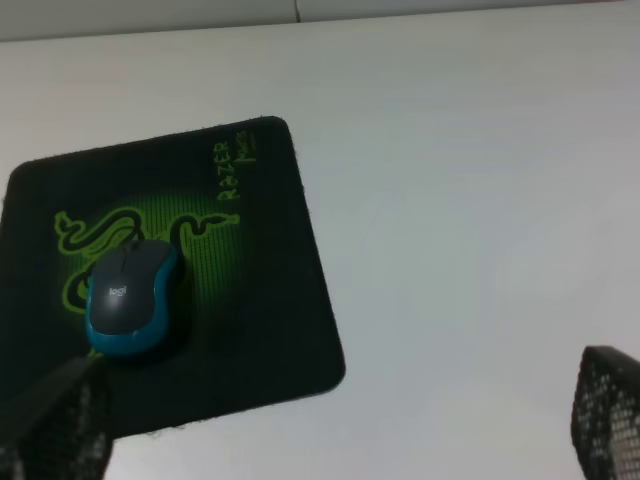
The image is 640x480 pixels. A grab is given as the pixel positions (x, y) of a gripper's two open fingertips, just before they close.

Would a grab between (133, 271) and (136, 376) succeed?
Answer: No

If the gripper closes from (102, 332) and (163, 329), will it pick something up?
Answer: No

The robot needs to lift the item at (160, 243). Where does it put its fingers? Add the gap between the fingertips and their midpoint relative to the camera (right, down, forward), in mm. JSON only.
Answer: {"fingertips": [[84, 306], [191, 298]], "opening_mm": 76, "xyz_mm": [-126, 41, 424]}

